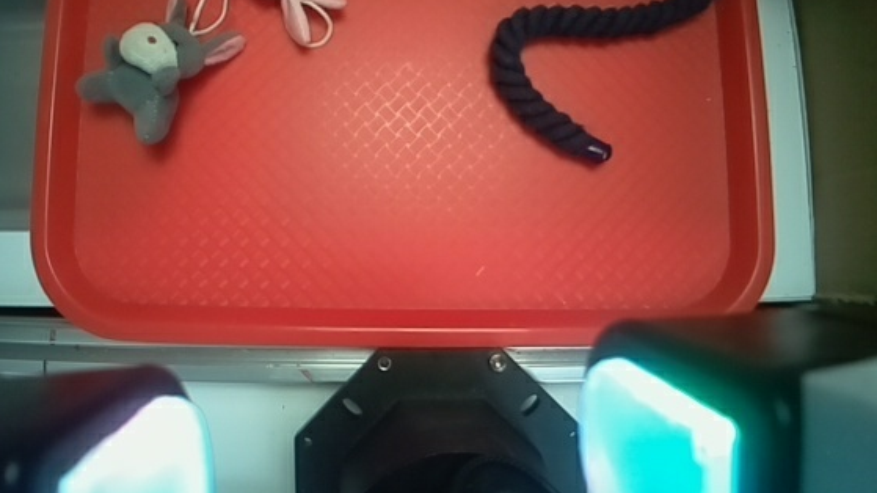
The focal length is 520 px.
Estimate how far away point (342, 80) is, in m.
0.286
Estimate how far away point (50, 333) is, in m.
0.290
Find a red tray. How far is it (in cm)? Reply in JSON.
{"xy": [394, 269], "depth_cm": 28.1}
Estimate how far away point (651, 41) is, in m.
0.289
